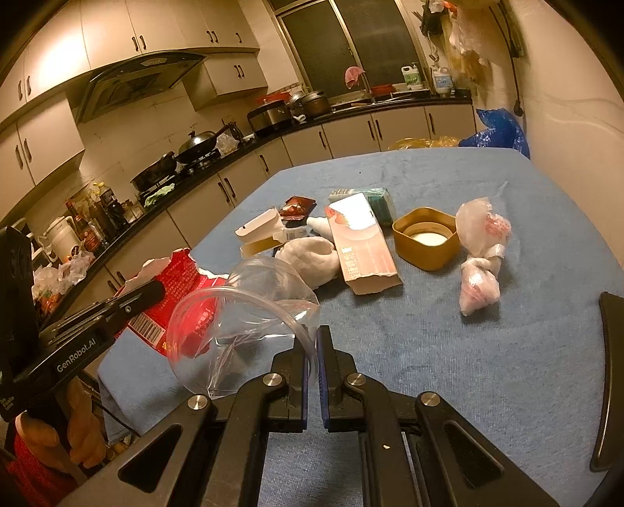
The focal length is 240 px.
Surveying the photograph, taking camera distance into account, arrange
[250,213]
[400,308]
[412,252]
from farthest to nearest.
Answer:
[250,213], [412,252], [400,308]

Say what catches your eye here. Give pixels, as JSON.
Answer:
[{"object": "brown tub", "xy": [425, 238]}, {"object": "clear plastic cup", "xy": [242, 312]}]

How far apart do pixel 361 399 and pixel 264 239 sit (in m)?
0.189

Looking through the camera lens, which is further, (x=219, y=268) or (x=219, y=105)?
(x=219, y=105)

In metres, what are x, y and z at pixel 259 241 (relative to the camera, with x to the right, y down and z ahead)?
(-0.047, -0.028, 0.234)

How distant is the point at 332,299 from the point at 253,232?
10.2cm

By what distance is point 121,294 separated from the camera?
0.470 ft

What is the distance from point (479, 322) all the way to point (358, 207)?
0.160m

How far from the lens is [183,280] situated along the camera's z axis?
0.594ft

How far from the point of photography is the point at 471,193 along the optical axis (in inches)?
11.28

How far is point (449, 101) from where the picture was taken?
103.1cm

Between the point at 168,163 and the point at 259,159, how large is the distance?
2.115ft

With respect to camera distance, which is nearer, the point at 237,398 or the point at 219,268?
the point at 237,398

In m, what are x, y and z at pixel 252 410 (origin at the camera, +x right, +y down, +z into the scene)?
(-0.017, 0.043, 0.063)

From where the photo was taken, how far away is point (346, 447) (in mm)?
120

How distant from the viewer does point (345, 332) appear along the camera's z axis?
0.632 feet

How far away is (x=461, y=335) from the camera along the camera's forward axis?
150 mm

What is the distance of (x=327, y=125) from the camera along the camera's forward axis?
4.881 feet
